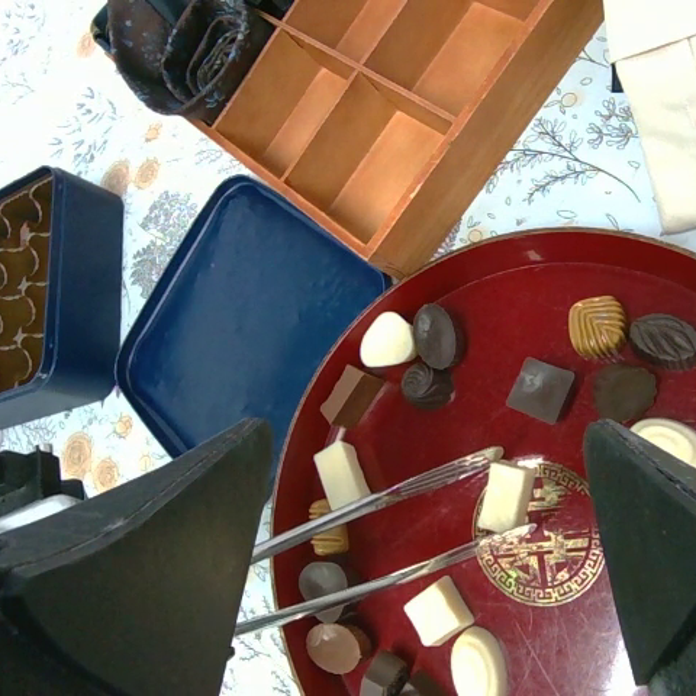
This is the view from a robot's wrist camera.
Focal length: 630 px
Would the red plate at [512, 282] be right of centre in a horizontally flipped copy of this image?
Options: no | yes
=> no
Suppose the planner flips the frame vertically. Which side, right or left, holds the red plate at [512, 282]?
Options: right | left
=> right
